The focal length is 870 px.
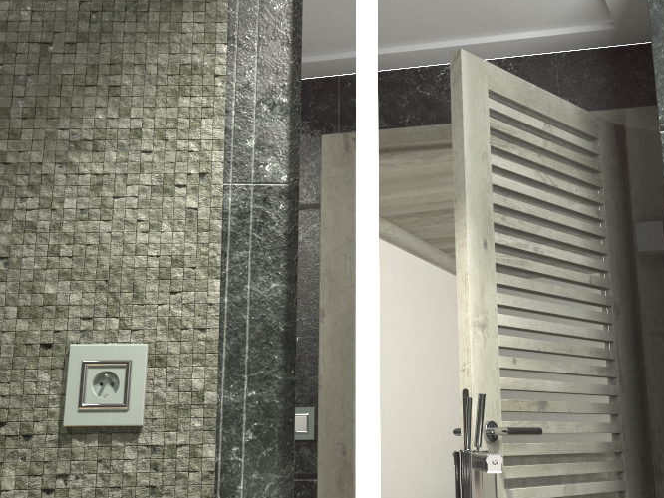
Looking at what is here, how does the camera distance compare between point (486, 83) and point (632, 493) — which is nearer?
point (632, 493)

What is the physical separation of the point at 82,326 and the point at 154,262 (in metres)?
0.15

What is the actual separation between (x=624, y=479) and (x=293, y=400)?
54cm

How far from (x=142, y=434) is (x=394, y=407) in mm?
403

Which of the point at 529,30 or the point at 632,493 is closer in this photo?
the point at 632,493

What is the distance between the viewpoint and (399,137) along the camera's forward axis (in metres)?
1.48

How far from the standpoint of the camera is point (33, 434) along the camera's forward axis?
1.43 meters

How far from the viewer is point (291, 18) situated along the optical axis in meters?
1.58

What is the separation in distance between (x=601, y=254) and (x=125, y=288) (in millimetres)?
795

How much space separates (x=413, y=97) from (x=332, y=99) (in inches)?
5.5

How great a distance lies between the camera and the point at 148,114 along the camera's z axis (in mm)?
1538

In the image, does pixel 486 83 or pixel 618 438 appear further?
pixel 486 83

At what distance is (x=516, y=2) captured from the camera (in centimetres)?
153

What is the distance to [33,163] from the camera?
152 centimetres

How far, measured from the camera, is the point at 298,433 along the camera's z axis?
1378 mm

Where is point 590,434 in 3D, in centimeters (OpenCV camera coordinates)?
(41, 29, 137)

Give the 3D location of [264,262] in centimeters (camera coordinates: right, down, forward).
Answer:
(-11, 2, 148)

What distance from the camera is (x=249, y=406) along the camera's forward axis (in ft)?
4.70

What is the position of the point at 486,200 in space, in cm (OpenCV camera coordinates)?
(26, -8, 145)

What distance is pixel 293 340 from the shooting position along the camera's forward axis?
146 centimetres

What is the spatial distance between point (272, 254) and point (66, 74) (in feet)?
1.61
